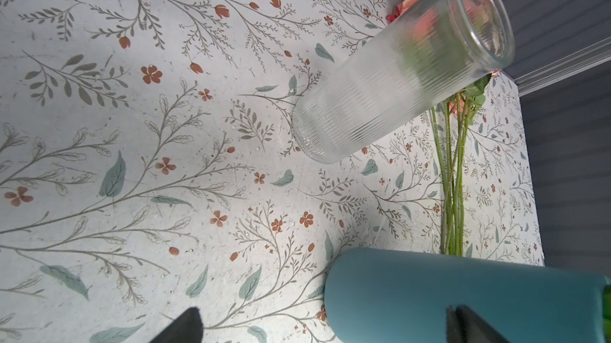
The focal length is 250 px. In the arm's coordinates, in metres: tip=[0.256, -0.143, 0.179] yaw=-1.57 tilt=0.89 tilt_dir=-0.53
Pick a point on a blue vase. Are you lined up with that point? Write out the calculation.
Blue vase: at (389, 295)
Going straight down, the gripper lands at: (225, 281)
Error right in the picture ≈ 0.108 m
Error up in the picture ≈ -0.008 m
Picture right, in the arm's axes = (cos(yaw), sin(yaw)) = (cos(-1.57), sin(-1.57)) = (0.001, -1.000)
Picture up, in the arm's axes = (-sin(yaw), cos(yaw)) = (1.000, 0.001)
Move = error right × picture right + error up × picture up = 0.108 × (0.001, -1.000) + (-0.008) × (1.000, 0.001) = (-0.008, -0.108) m
Goal = tip + move = (0.256, -0.143) + (-0.008, -0.108) = (0.248, -0.251) m
Length of the move = √((-0.008)² + (-0.108)²) = 0.108 m
Lined up (within 0.02 m)? 0.108 ≥ 0.02, so no
